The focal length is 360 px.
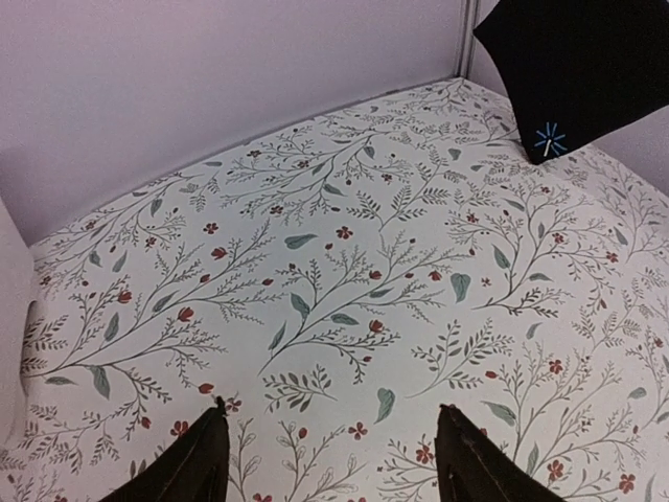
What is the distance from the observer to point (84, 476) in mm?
188

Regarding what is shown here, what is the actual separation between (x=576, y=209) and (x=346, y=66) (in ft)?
1.36

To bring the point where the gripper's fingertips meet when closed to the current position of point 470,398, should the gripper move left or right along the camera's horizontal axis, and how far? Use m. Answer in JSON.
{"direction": "right", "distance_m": 0.104}

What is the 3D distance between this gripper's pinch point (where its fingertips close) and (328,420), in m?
0.15

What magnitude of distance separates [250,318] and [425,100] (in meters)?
0.48

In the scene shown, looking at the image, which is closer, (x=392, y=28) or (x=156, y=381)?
(x=156, y=381)

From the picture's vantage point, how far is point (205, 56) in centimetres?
39.7

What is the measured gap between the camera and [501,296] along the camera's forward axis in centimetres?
29.8

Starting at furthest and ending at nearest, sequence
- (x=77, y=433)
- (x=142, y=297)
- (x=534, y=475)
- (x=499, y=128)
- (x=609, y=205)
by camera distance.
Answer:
(x=499, y=128)
(x=609, y=205)
(x=142, y=297)
(x=77, y=433)
(x=534, y=475)

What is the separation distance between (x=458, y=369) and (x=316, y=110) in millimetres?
459

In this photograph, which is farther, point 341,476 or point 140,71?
point 140,71

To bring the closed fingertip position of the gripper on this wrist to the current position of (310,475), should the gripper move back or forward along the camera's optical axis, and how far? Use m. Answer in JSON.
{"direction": "forward", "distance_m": 0.111}

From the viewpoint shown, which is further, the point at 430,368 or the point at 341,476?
the point at 430,368

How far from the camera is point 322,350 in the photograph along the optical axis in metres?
0.27

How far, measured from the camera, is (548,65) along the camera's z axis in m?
0.37

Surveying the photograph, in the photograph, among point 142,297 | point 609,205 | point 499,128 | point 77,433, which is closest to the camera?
point 77,433

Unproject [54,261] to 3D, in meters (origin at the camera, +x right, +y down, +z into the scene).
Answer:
(-0.330, 0.019, 0.337)

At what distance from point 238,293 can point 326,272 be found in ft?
0.27

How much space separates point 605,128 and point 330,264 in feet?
1.23

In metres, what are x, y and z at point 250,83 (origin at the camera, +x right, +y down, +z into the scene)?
(-0.115, -0.231, 0.461)

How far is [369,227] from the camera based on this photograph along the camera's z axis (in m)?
0.36

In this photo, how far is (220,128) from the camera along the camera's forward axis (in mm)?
477

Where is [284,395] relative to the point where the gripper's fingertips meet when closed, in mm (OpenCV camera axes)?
(-34, 58, 151)

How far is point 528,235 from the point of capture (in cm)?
34.9

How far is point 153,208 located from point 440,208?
337 millimetres

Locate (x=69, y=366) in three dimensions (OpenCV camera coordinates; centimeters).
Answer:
(-23.8, 10.9, 25.1)

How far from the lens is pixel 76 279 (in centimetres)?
32.0
